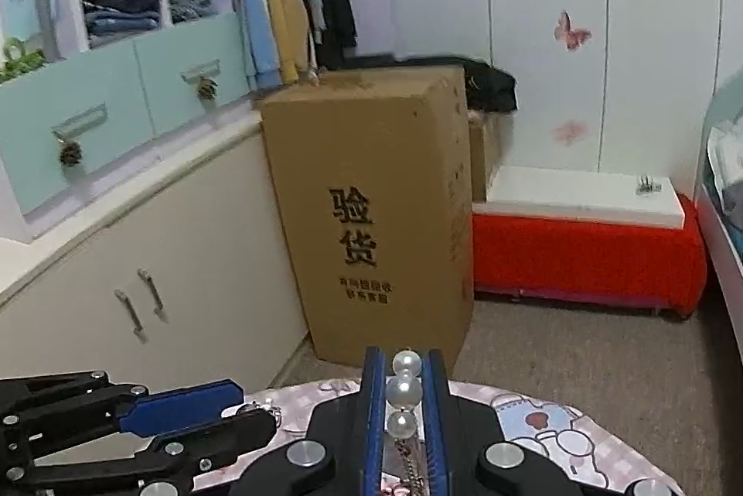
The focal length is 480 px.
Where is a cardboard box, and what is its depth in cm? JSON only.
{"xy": [489, 129], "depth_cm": 145.1}
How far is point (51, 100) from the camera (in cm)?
68.0
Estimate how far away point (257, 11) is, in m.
1.123
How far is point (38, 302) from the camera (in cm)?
61.7
